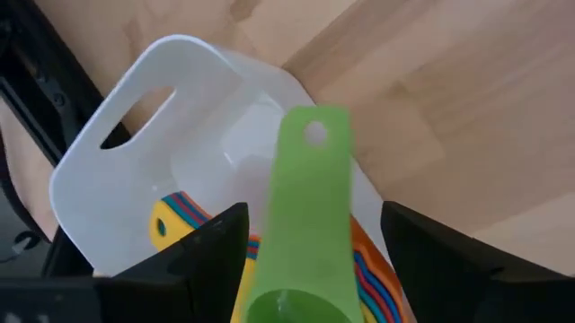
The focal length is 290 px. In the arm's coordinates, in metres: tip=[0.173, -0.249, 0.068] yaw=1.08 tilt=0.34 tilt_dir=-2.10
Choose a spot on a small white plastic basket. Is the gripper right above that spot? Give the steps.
Small white plastic basket: at (199, 152)
Where the gripper would land: (319, 210)
Gap right in the image ≈ -0.109 m
Gap up in the image ≈ -0.008 m (as if seen from straight overhead; perspective puts the point's pixel above the landing spot)
Image right, in the arm's axes = (cos(yaw), sin(yaw)) = (cos(1.08), sin(1.08)) = (0.471, 0.882)
Image up, in the arm's axes = (-sin(yaw), cos(yaw)) = (-0.882, 0.471)
Move = gap right * image right + gap up * image up = -0.109 * (0.471, 0.882) + (-0.008) * (-0.882, 0.471) = (-0.044, -0.100) m
New position = tip + move = (0.173, -0.249) + (-0.044, -0.100) = (0.129, -0.349) m
Distance to move = sqrt((-0.044)^2 + (-0.100)^2) = 0.109 m
Lined up (within 0.02 m)? 0.109 >= 0.02, so no
